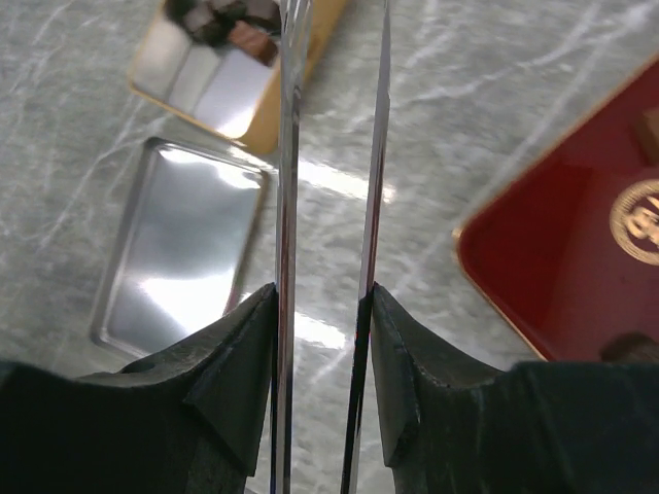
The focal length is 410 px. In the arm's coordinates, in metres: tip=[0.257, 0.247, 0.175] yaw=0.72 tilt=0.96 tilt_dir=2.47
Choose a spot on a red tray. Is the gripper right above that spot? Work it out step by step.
Red tray: pixel (561, 251)
Going straight down, the gripper lands at: (386, 281)
Error right in the image ≈ 0.123 m
Error up in the image ≈ 0.021 m
Image right, in the arm's axes = (cos(yaw), sin(yaw)) = (cos(0.72), sin(0.72)) = (0.752, 0.659)
Image up, in the arm's axes = (-sin(yaw), cos(yaw)) = (-0.659, 0.752)
Move = error right × image right + error up × image up = 0.123 × (0.752, 0.659) + 0.021 × (-0.659, 0.752) = (0.079, 0.097) m
Target = tip + move = (0.257, 0.247) + (0.079, 0.097) = (0.336, 0.344) m
Distance to move = √(0.079² + 0.097²) = 0.125 m
Lined up (within 0.02 m)? 0.125 ≥ 0.02, so no
